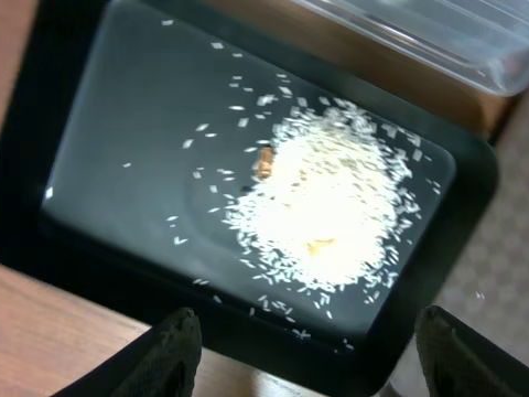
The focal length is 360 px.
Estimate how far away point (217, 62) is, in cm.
22.7
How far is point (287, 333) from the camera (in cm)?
26.4
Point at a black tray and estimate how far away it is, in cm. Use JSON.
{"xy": [85, 240], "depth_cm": 25.0}
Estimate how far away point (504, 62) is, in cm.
22.7
